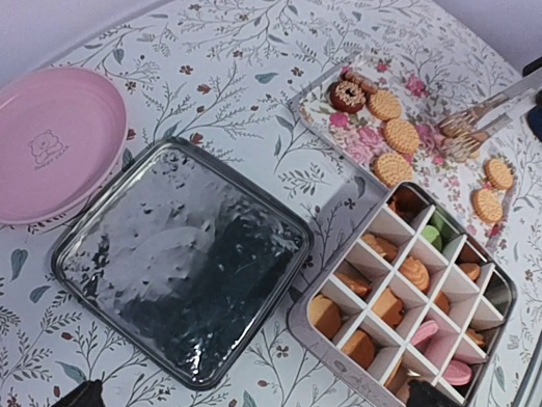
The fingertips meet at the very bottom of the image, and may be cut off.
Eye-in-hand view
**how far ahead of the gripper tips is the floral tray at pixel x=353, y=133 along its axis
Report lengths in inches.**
13.6 inches

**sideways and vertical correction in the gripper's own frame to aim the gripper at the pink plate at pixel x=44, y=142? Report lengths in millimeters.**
left by 227 millimeters, then up by 28 millimeters

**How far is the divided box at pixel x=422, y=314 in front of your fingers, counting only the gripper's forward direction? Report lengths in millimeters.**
154 millimeters

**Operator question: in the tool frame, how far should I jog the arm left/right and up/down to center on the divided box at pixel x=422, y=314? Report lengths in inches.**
right by 5.6 inches, then down by 3.9 inches

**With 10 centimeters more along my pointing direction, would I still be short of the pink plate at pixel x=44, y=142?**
yes

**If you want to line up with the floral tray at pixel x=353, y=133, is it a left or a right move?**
right

